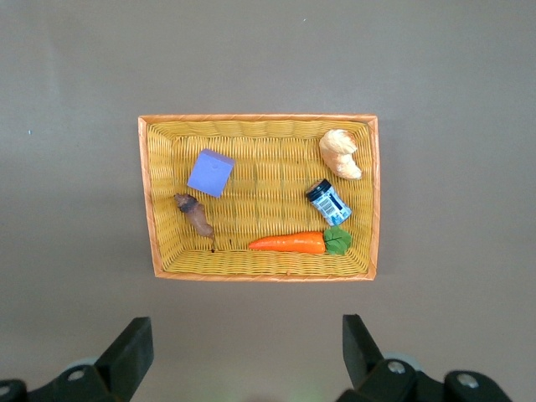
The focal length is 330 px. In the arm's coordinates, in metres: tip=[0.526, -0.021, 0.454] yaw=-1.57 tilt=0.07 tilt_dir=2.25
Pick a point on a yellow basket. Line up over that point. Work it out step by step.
Yellow basket: at (263, 203)
Spot straight below the gripper: (274, 196)
Offset right in the image ~ -0.022 m
Offset up in the image ~ -0.013 m
Image right, in the arm's axes = (cos(yaw), sin(yaw)) = (cos(-1.57), sin(-1.57)) = (0.001, -1.000)
Image up, in the arm's axes = (-sin(yaw), cos(yaw)) = (1.000, 0.001)
Move = offset right * image right + offset up * image up = -0.022 * (0.001, -1.000) + (-0.013) * (1.000, 0.001) = (-0.013, 0.022) m
Goal = tip + move = (0.526, -0.021) + (-0.013, 0.022) = (0.513, 0.001) m
Length of the move = sqrt((-0.013)**2 + 0.022**2) = 0.026 m
Already lined up (within 0.02 m)? 0.026 >= 0.02, so no
